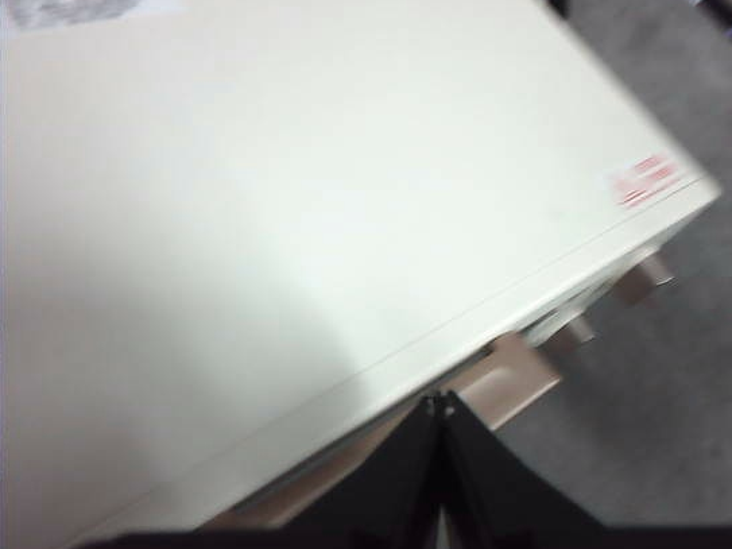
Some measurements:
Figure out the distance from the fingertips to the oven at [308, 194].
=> 13.0 centimeters.
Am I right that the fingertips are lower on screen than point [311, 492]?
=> No.
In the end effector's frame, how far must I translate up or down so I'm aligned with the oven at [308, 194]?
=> 2.4 centimeters up.
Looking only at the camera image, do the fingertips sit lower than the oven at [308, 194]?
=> Yes.
